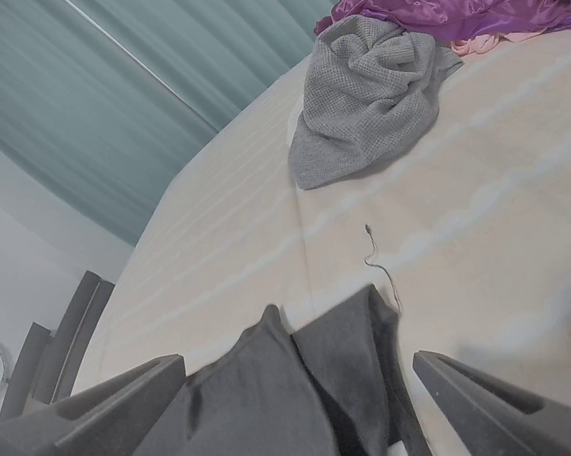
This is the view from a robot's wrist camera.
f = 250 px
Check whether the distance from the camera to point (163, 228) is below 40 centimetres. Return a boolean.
False
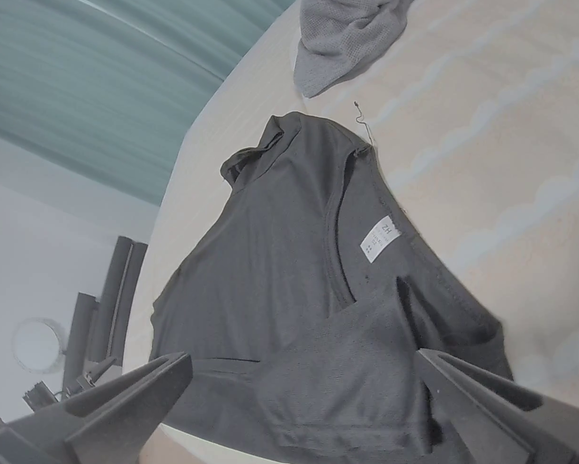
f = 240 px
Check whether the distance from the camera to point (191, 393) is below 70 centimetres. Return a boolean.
True
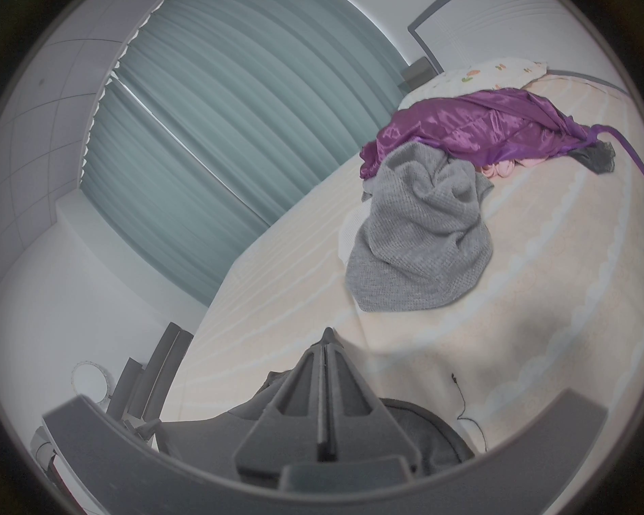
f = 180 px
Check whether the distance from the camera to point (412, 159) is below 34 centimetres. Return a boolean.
True
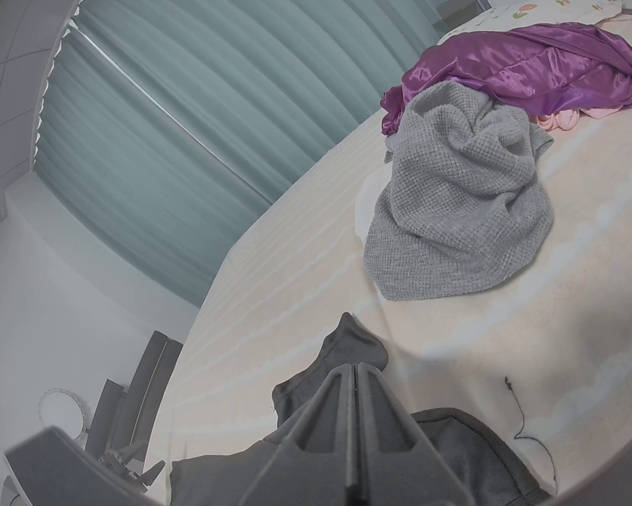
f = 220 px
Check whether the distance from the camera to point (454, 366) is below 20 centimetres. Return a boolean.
True
